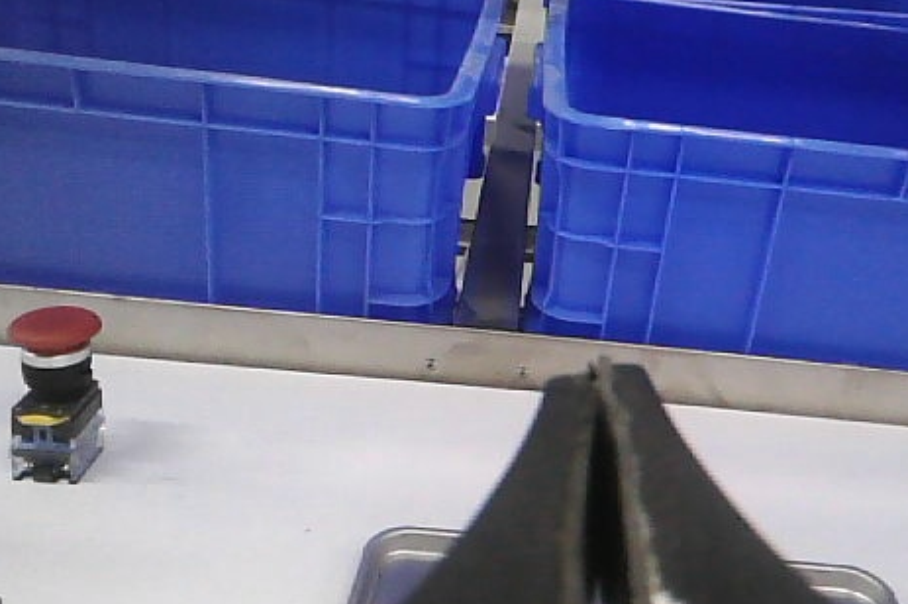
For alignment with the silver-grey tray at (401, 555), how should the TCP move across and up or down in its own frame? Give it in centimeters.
8.5 centimeters left and 23.8 centimeters down

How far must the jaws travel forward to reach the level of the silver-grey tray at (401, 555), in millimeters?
248 millimeters

